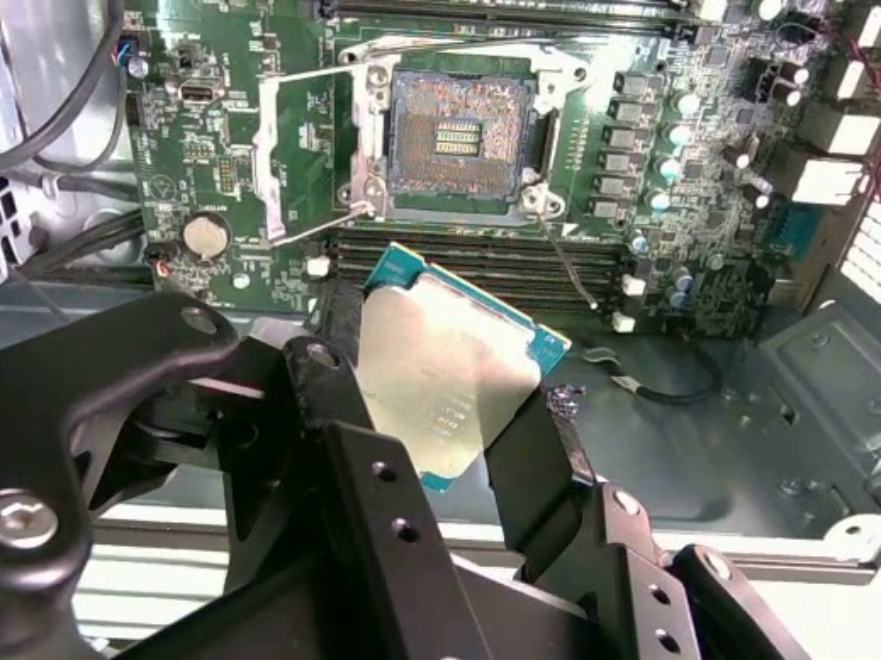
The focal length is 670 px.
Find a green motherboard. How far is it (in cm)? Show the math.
Position in the image: (540, 145)
Edge pixels: (138, 167), (815, 167)
Apparent size = 815 - 138 = 677 px
Actual size ~ 28.5 cm
Distance = focal length * actual size / apparent size = 670 * 28.5 / 677 = 28.2 cm
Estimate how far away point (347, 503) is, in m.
0.080
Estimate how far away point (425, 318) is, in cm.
13.7
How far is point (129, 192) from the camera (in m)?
0.322
